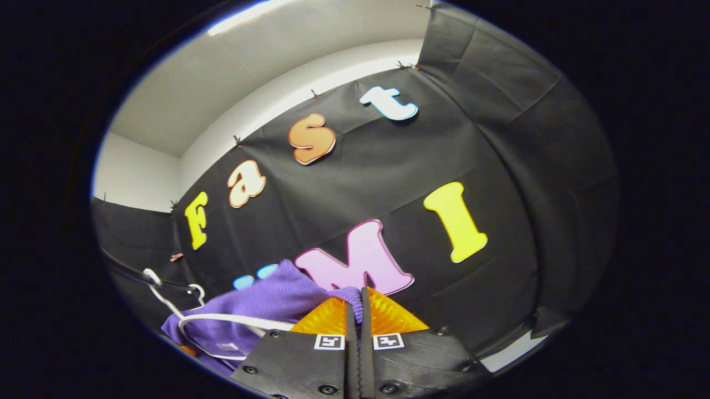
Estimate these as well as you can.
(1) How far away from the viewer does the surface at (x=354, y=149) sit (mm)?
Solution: 675 mm
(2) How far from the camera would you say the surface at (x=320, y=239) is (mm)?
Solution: 579 mm
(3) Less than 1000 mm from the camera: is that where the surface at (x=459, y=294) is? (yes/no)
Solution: yes
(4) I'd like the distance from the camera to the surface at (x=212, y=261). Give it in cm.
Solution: 63.9 cm
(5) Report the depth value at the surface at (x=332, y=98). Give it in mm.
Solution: 785 mm
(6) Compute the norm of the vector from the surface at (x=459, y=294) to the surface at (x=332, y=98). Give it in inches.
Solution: 45.4 in
